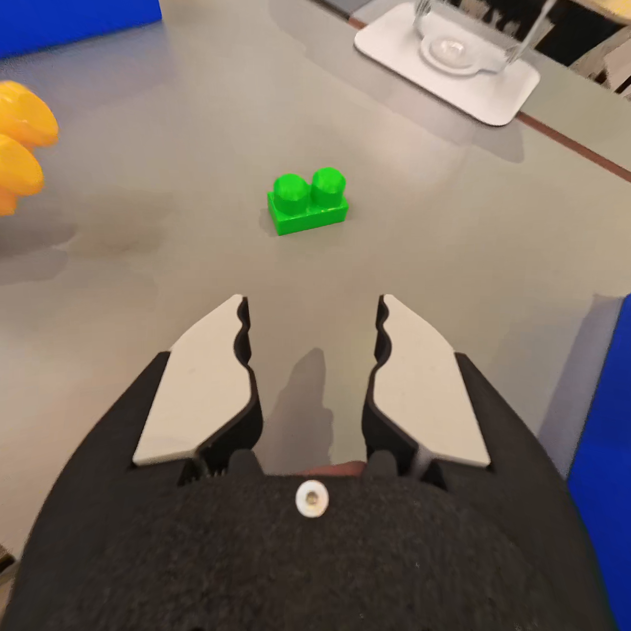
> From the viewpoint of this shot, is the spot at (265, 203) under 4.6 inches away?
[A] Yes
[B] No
[B] No
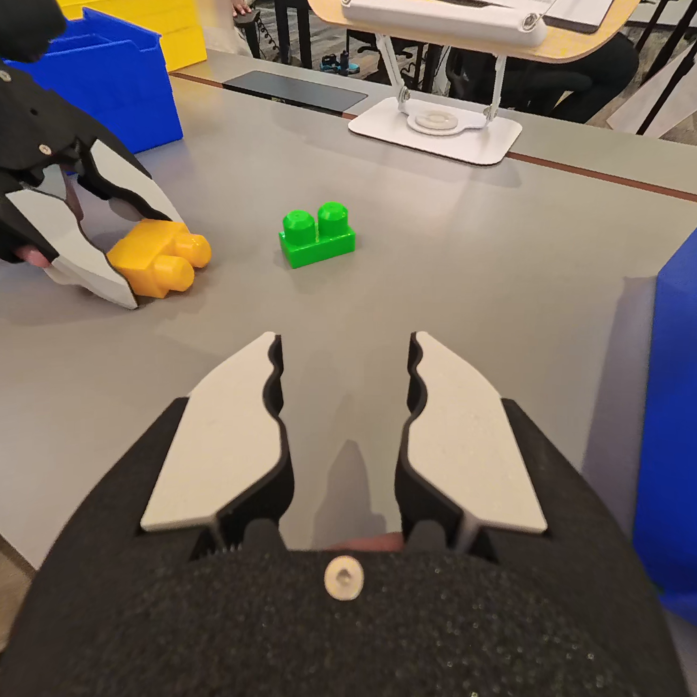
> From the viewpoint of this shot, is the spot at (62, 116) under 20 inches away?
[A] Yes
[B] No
[A] Yes
